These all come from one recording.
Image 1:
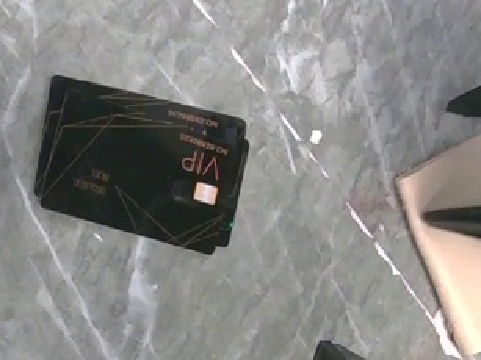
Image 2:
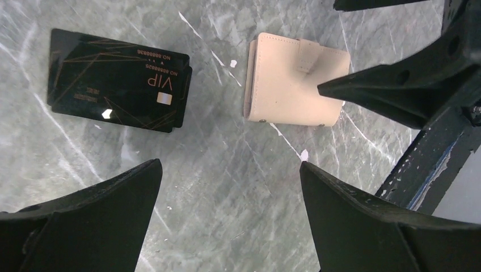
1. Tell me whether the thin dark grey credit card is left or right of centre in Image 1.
Left.
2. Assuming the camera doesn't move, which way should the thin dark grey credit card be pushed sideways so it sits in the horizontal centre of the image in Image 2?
Right.
